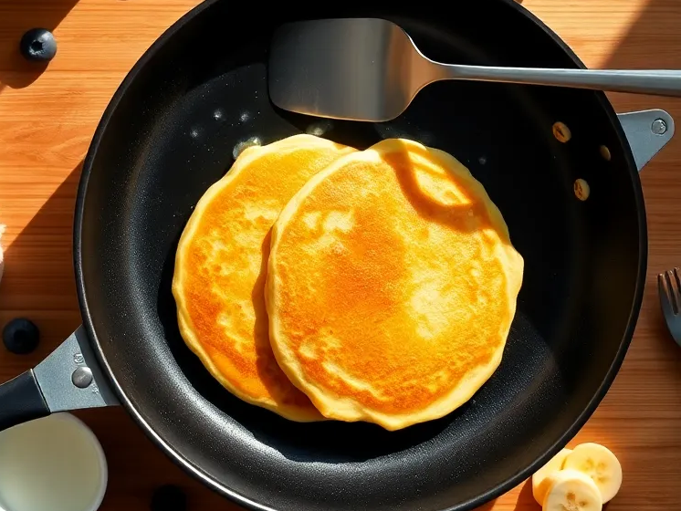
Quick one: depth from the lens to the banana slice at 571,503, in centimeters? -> around 57.5cm
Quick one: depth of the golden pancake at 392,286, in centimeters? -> around 57.2cm
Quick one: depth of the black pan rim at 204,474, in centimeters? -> around 54.7cm
